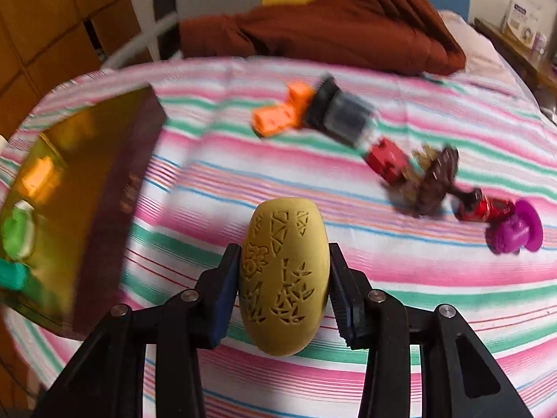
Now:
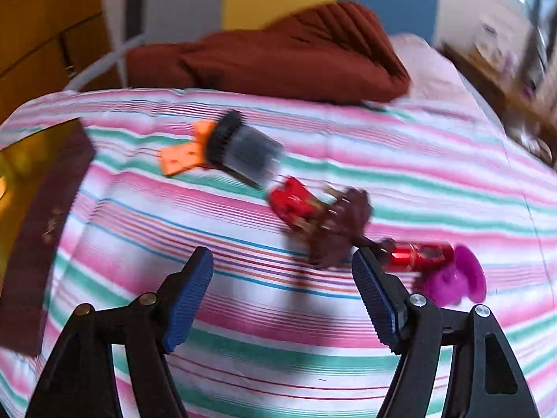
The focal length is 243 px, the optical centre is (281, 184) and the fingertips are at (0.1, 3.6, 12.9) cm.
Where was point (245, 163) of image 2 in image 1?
[345, 124]
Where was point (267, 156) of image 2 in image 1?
[368, 118]
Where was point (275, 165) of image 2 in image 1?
[371, 127]
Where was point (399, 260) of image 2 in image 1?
[479, 209]
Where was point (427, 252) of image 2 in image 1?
[496, 205]
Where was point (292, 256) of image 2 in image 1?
[393, 207]
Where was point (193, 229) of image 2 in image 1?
[301, 185]
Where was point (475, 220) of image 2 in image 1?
[525, 183]
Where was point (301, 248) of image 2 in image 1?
[400, 199]
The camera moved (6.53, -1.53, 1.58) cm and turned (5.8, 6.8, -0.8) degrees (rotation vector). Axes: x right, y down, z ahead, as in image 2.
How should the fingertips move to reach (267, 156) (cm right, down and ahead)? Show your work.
In image 1: (368, 118)
Lens distortion: too large to triangulate
Depth by eye: about 20.3 cm
Right of the camera = (x - centre x) * depth / focal length = (267 - 281) * 20.3 / 243 = -1.2 cm
Down from the camera = (y - centre y) * depth / focal length = (156 - 184) * 20.3 / 243 = -2.3 cm
From the fingertips = (right, down, depth) - fingertips = (-1.2, -2.3, 20.3) - (0.1, 3.6, 12.9) = (-1.3, -5.9, 7.4) cm
Between the fingers? no
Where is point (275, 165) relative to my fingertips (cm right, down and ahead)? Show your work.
In image 1: (371, 127)
Lens distortion: too large to triangulate
Depth by eye: about 20.5 cm
Right of the camera = (x - centre x) * depth / focal length = (275 - 281) * 20.5 / 243 = -0.5 cm
Down from the camera = (y - centre y) * depth / focal length = (165 - 184) * 20.5 / 243 = -1.6 cm
From the fingertips = (right, down, depth) - fingertips = (-0.5, -1.6, 20.5) - (0.1, 3.6, 12.9) = (-0.6, -5.2, 7.6) cm
Between the fingers? no
